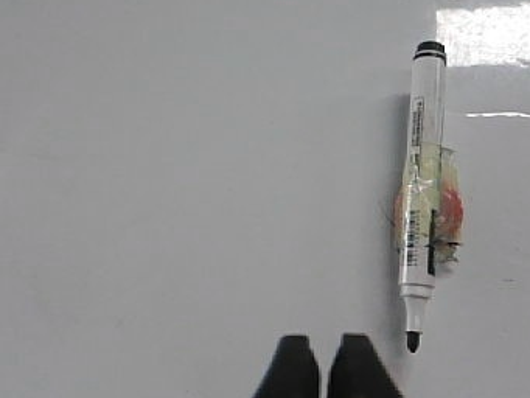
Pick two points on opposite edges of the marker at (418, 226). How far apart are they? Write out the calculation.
Actual size ≈ 14.0 cm
Edges: (412, 352), (427, 43)
Size in the image = √((427 - 412)² + (352 - 43)²) = 309 px
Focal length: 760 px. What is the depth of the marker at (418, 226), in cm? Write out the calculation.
Distance from the camera = focal length · actual size / size in the image = 760 · 14.0 / 309 = 34.4 cm
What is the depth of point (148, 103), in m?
0.374
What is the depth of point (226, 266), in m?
0.340
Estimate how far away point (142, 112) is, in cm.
37.2
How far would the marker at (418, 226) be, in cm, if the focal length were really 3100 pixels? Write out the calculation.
Distance from the camera = focal length · actual size / size in the image = 3100 · 14.0 / 309 = 140.5 cm
